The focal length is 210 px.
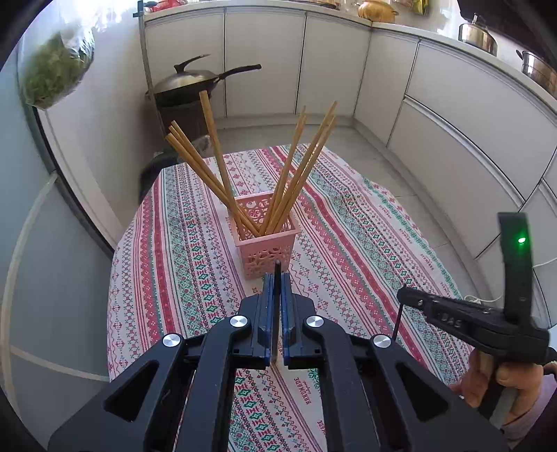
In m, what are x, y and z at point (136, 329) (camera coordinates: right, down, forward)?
(-0.207, 0.149, 0.237)

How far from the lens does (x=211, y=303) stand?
0.280 m

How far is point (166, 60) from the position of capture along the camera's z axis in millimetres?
698

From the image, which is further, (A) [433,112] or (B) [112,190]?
(A) [433,112]

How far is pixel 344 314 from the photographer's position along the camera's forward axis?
28.2 centimetres

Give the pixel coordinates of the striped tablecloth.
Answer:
(366,250)

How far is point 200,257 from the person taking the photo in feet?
1.069

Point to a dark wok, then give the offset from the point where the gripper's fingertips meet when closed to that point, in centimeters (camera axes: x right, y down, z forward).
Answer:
[194, 83], offset (-31.6, -57.8, 50.2)

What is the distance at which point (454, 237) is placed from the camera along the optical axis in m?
0.681

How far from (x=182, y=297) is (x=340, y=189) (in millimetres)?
363

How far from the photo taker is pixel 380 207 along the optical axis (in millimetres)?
430

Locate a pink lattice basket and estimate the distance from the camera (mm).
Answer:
[266,240], 238 mm

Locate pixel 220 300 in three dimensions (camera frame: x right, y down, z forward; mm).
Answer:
(-82, 104, 284)

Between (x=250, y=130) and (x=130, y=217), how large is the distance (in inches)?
31.86

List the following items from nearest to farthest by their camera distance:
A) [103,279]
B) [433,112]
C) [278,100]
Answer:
[103,279]
[433,112]
[278,100]

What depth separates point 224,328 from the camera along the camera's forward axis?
6.9 centimetres

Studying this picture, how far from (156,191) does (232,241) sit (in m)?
0.239

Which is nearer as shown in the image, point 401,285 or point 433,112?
point 401,285

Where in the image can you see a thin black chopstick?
(276, 333)

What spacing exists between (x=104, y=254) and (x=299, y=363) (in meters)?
0.450

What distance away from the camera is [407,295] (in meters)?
0.196
